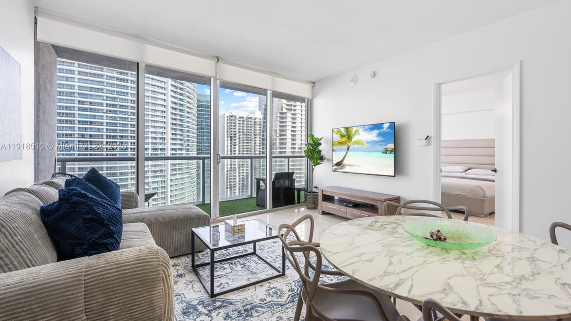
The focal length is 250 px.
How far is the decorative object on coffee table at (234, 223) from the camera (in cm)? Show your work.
Edges: (234, 214), (234, 235)
Actual size: about 20.2 cm
Size in pixels = 235 - 214 = 21 px
Depth = focal length * actual size / size in pixels = 250 * 20.2 / 21 = 240.5 cm
